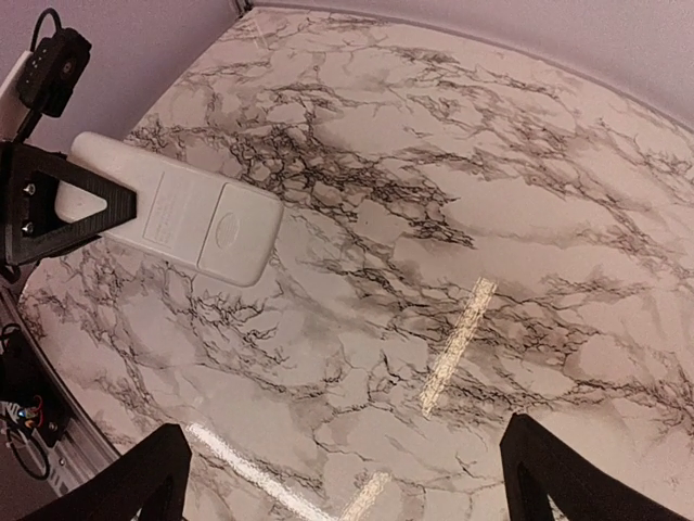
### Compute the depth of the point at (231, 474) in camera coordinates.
The distance from the camera to the point at (231, 474) is 30.3 cm.

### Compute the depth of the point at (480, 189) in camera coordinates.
The distance from the camera to the point at (480, 189) is 36.9 cm.

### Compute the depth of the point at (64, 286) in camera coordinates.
The distance from the camera to the point at (64, 286) is 43.6 cm.

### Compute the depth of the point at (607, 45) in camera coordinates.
The distance from the camera to the point at (607, 45) is 35.9 cm.

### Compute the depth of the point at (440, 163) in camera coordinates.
The distance from the camera to the point at (440, 163) is 38.9 cm.

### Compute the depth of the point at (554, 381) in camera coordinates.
The distance from the camera to the point at (554, 381) is 28.2 cm.

